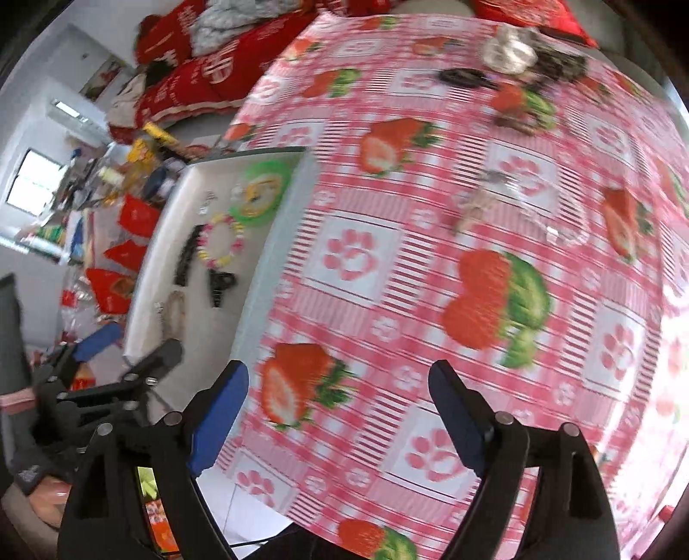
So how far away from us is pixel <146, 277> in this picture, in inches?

11.3 in

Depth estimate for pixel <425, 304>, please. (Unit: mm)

188 mm

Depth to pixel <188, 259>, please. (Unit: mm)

277 mm

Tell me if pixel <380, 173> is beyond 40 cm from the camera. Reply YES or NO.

NO

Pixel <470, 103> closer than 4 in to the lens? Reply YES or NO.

NO

